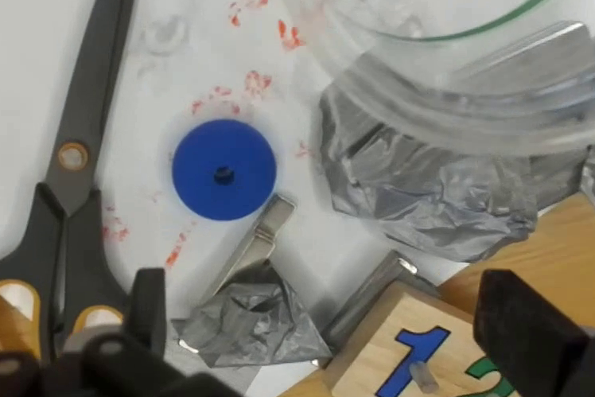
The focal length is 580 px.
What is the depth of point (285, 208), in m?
0.22
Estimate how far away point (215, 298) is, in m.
0.23
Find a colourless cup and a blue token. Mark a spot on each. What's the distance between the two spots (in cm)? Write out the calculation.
Colourless cup: pixel (497, 79), depth ≈ 20.2 cm
Blue token: pixel (223, 198), depth ≈ 21.1 cm
Gap in the image plane ≈ 10.3 cm
Depth gap = 21.1 − 20.2 = 0.9 cm
Distance = √(gap in the image plane² + depth gap²) = √(10.3² + 0.9²) = 10.3 cm
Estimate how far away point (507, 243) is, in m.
0.22
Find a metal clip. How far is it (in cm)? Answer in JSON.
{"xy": [258, 237], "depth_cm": 22.1}
